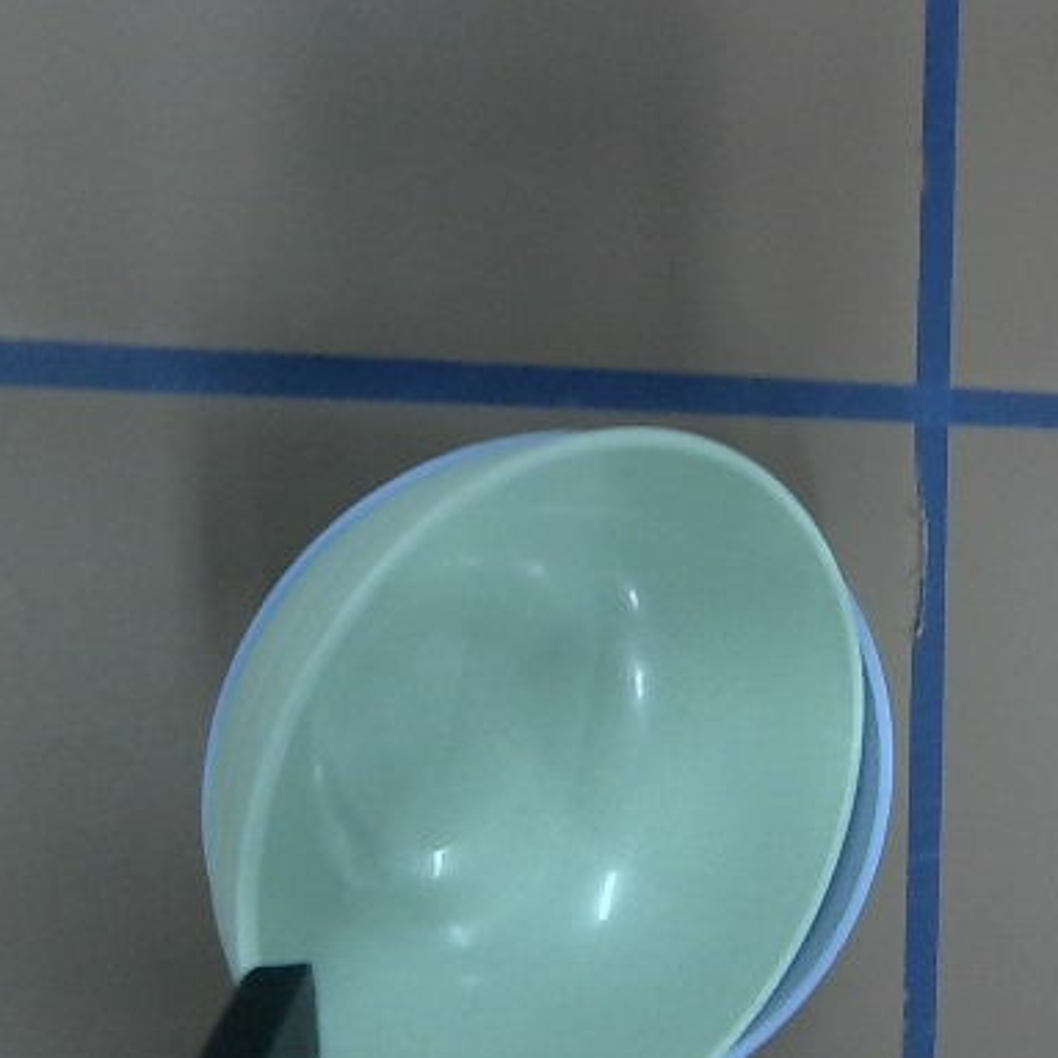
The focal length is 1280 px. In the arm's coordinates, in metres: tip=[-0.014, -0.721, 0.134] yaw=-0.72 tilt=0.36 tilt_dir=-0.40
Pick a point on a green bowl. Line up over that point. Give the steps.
Green bowl: at (534, 741)
Going straight down, the gripper lands at: (462, 790)
Error right in the image ≈ 0.016 m
Error up in the image ≈ 0.009 m
Image right, in the arm's axes = (cos(yaw), sin(yaw)) = (cos(-0.72), sin(-0.72)) = (0.752, -0.659)
Image up, in the arm's axes = (-sin(yaw), cos(yaw)) = (0.659, 0.752)
Move = error right * image right + error up * image up = 0.016 * (0.752, -0.659) + 0.009 * (0.659, 0.752) = (0.018, -0.004) m
Goal = tip + move = (-0.014, -0.721) + (0.018, -0.004) = (0.004, -0.725) m
Length of the move = sqrt(0.018^2 + (-0.004)^2) = 0.018 m
Lined up before moving (within 0.02 m)? 0.018 < 0.02, so yes
